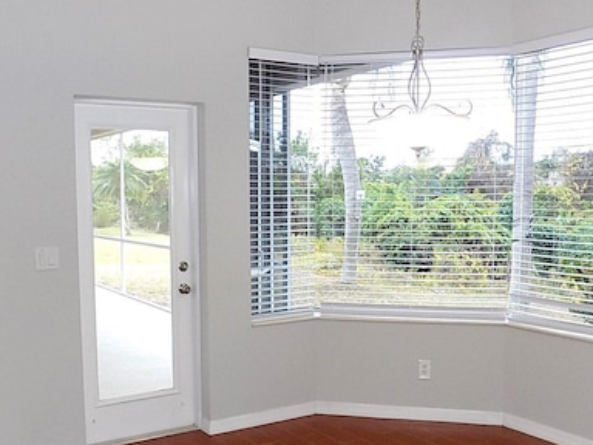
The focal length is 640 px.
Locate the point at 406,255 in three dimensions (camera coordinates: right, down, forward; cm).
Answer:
(74, 23, 441)

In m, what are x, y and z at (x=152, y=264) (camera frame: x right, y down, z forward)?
(-0.92, 0.27, 4.00)

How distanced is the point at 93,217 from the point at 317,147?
1.60 meters

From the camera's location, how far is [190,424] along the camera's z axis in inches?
163

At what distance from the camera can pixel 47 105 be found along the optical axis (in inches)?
135

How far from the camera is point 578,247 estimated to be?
157 inches

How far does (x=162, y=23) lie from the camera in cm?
382

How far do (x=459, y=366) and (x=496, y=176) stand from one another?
1.27 meters

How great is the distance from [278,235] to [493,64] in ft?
5.84

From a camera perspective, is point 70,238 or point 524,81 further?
point 524,81

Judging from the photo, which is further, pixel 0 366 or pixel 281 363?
pixel 281 363

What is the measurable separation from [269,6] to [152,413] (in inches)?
107

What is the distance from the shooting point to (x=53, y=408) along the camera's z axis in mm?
3493

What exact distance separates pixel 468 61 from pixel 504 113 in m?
0.42

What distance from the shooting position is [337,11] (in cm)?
440

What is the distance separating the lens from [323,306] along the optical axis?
14.8 feet

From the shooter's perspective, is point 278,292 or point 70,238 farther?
point 278,292

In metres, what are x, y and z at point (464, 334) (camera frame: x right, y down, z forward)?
(1.10, 0.75, 4.32)

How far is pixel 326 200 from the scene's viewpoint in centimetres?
448

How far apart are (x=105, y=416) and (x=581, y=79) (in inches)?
137

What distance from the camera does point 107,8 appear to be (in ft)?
11.9
